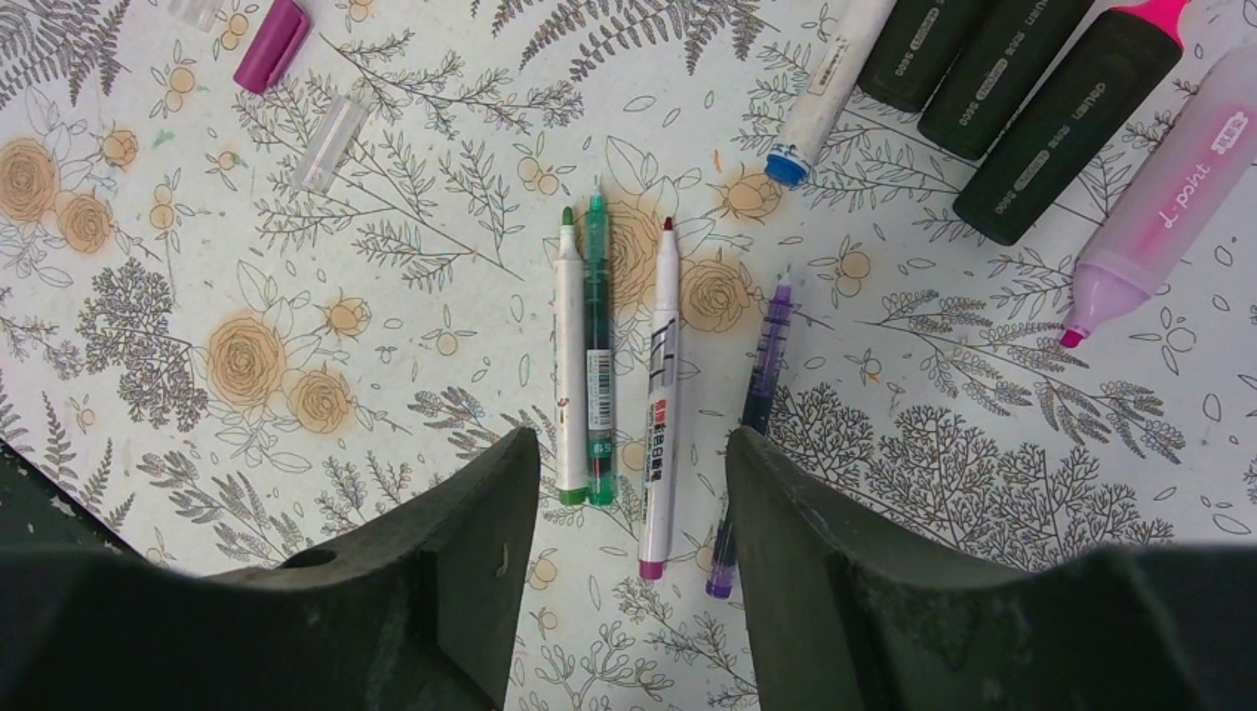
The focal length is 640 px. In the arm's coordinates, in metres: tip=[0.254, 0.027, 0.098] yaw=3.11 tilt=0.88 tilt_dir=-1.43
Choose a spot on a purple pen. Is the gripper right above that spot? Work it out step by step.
Purple pen: pixel (761, 391)
Going straight down, the gripper lands at: (684, 408)
Gap right in the picture ≈ 0.029 m
Gap up in the picture ≈ 0.007 m
Picture right, in the arm's axes = (cos(yaw), sin(yaw)) = (cos(3.11), sin(3.11)) = (-1.000, 0.032)
Picture up, in the arm's axes = (-sin(yaw), cos(yaw)) = (-0.032, -1.000)
Move = gap right × picture right + gap up × picture up = 0.029 × (-1.000, 0.032) + 0.007 × (-0.032, -1.000) = (-0.029, -0.006) m
Target = tip + move = (0.254, 0.027) + (-0.029, -0.006) = (0.225, 0.021) m
Length of the move = √((-0.029)² + (-0.006)²) = 0.030 m
Lined up (within 0.02 m)? 0.030 ≥ 0.02, so no
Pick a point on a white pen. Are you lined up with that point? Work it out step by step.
White pen: pixel (666, 334)
Going straight down, the gripper lands at: (684, 408)
Gap right in the picture ≈ -0.006 m
Gap up in the picture ≈ 0.028 m
Picture right, in the arm's axes = (cos(yaw), sin(yaw)) = (cos(3.11), sin(3.11)) = (-1.000, 0.032)
Picture up, in the arm's axes = (-sin(yaw), cos(yaw)) = (-0.032, -1.000)
Move = gap right × picture right + gap up × picture up = -0.006 × (-1.000, 0.032) + 0.028 × (-0.032, -1.000) = (0.005, -0.028) m
Target = tip + move = (0.254, 0.027) + (0.005, -0.028) = (0.259, -0.001) m
Length of the move = √(0.005² + (-0.028)²) = 0.028 m
Lined up (within 0.02 m)? 0.028 ≥ 0.02, so no
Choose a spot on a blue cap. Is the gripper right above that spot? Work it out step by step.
Blue cap: pixel (783, 169)
Going straight down, the gripper lands at: (684, 408)
Gap right in the picture ≈ 0.036 m
Gap up in the picture ≈ 0.084 m
Picture right, in the arm's axes = (cos(yaw), sin(yaw)) = (cos(3.11), sin(3.11)) = (-1.000, 0.032)
Picture up, in the arm's axes = (-sin(yaw), cos(yaw)) = (-0.032, -1.000)
Move = gap right × picture right + gap up × picture up = 0.036 × (-1.000, 0.032) + 0.084 × (-0.032, -1.000) = (-0.039, -0.083) m
Target = tip + move = (0.254, 0.027) + (-0.039, -0.083) = (0.215, -0.056) m
Length of the move = √((-0.039)² + (-0.083)²) = 0.092 m
Lined up (within 0.02 m)? 0.092 ≥ 0.02, so no
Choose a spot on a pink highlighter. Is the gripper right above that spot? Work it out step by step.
Pink highlighter: pixel (1189, 177)
Going straight down, the gripper lands at: (684, 408)
Gap right in the picture ≈ 0.158 m
Gap up in the picture ≈ 0.075 m
Picture right, in the arm's axes = (cos(yaw), sin(yaw)) = (cos(3.11), sin(3.11)) = (-1.000, 0.032)
Picture up, in the arm's axes = (-sin(yaw), cos(yaw)) = (-0.032, -1.000)
Move = gap right × picture right + gap up × picture up = 0.158 × (-1.000, 0.032) + 0.075 × (-0.032, -1.000) = (-0.160, -0.070) m
Target = tip + move = (0.254, 0.027) + (-0.160, -0.070) = (0.094, -0.043) m
Length of the move = √((-0.160)² + (-0.070)²) = 0.175 m
Lined up (within 0.02 m)? 0.175 ≥ 0.02, so no
